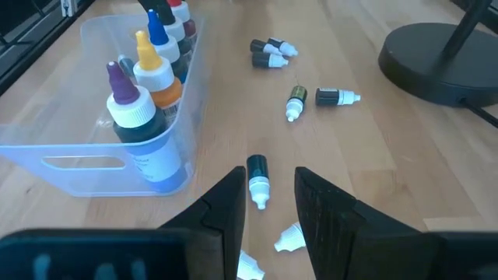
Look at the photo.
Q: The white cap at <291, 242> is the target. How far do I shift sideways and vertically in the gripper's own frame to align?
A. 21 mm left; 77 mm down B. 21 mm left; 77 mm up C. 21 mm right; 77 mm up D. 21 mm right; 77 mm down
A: D. 21 mm right; 77 mm down
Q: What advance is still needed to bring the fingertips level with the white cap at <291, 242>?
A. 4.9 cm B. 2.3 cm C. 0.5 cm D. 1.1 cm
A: A. 4.9 cm
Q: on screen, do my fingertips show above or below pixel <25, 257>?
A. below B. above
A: B. above
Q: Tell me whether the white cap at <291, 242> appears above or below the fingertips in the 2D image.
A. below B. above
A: A. below
